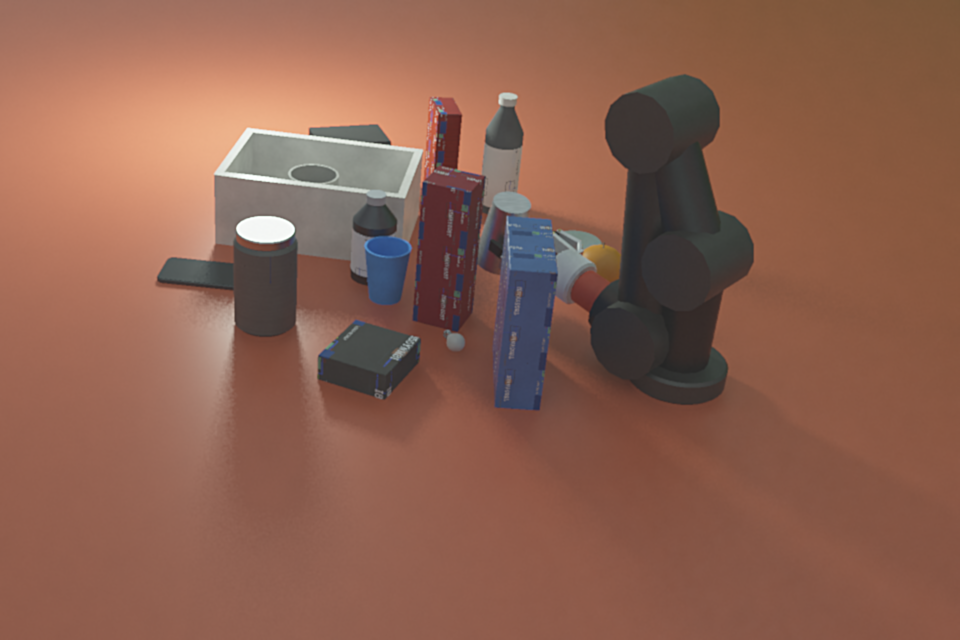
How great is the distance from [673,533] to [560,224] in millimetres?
828

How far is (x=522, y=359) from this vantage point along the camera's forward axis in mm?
1641

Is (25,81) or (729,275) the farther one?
(25,81)

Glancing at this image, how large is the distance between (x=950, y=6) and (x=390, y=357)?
274.0cm

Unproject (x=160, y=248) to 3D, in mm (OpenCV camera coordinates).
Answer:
(-503, -113, 1985)

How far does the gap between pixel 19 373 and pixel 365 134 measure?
79.5cm

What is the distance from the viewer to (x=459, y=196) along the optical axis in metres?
1.738

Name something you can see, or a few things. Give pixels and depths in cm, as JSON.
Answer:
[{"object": "phone", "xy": [197, 273], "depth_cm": 190.8}]

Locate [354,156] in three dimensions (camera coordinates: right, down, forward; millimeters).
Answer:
(-211, -275, 2122)

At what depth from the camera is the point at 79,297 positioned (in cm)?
183.2

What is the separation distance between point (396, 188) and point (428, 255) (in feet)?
1.233

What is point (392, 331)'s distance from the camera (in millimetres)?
1749

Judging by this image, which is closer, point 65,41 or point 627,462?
point 627,462

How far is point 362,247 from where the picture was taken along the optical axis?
6.265 feet

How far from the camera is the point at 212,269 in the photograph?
192.3cm

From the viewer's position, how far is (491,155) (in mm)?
2148

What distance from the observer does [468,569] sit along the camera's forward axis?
139.6 cm

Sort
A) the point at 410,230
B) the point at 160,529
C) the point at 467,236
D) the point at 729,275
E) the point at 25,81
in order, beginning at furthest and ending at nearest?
the point at 25,81
the point at 410,230
the point at 467,236
the point at 729,275
the point at 160,529
